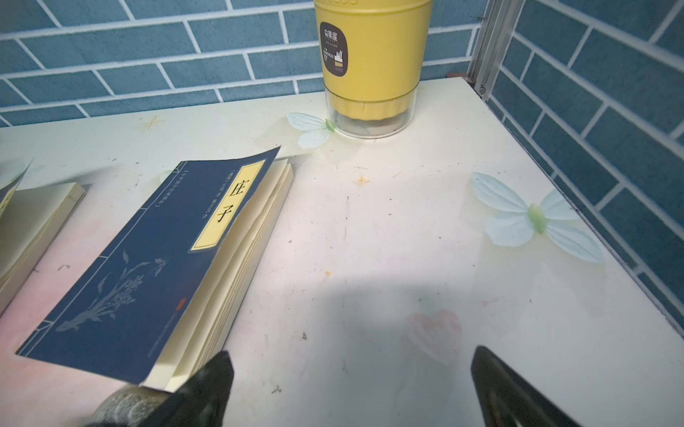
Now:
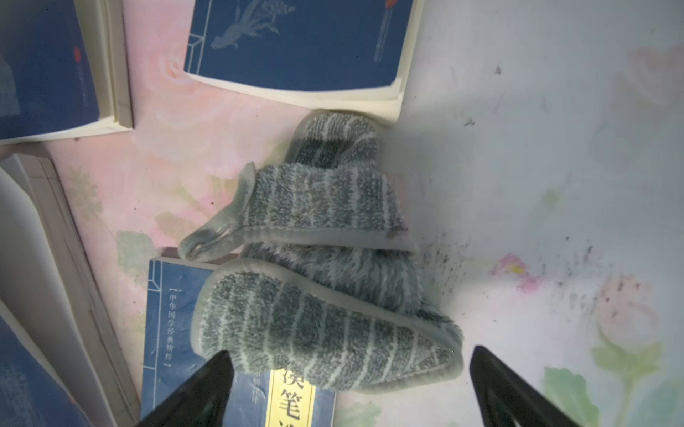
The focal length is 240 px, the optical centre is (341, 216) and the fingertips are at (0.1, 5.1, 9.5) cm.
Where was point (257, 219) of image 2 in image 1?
out of view
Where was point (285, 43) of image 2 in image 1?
[115, 328]
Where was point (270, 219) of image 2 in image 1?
out of view
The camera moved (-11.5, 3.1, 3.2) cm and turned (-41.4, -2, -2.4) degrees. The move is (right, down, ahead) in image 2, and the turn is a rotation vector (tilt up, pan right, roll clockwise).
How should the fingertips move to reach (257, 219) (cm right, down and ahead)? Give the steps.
Match in image 1: out of view, so can't triangulate
Depth ≈ 11.2 cm
Right of the camera = (x - centre x) × depth / focal length = (257 - 341) × 11.2 / 240 = -3.9 cm
Down from the camera = (y - centre y) × depth / focal length = (219 - 216) × 11.2 / 240 = 0.1 cm
Offset = (right, down, depth) - fingertips = (-3.9, 0.1, 11.2) - (0.1, 5.1, 9.5) = (-4.0, -5.0, 1.7) cm
Between the fingers? no
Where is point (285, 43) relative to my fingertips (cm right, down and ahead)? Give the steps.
Match in image 1: (115, 328)
Lens distortion: small
Corrected for the turn = (115, 328) rotated by (41.4, 2, 2.4) degrees = (139, 136)
Parallax in x = 139 - 285 = -146 px
Pixels from centre = 139 - 341 = -202 px
Depth = (focal length × move right - pixels from centre × move ahead) / parallax = (240 × (-11.5) - (-202) × 3.2) / (-146) = (-2760 - (-646.4)) / (-146) = -2113.6 / (-146) = 14.5 cm
Right of the camera ≈ -3.4 cm
Down from the camera ≈ -9.8 cm
Offset = (right, down, depth) - fingertips = (-3.4, -9.8, 14.5) - (0.1, 5.1, 9.5) = (-3.5, -14.9, 5.0) cm
Between the fingers? no
